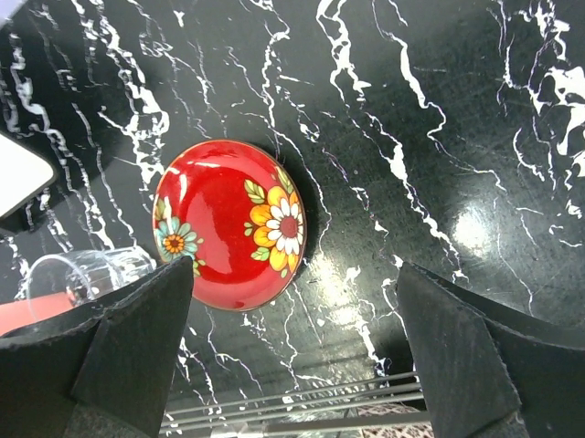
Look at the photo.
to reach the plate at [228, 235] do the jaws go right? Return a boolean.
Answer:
false
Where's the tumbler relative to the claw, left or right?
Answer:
left
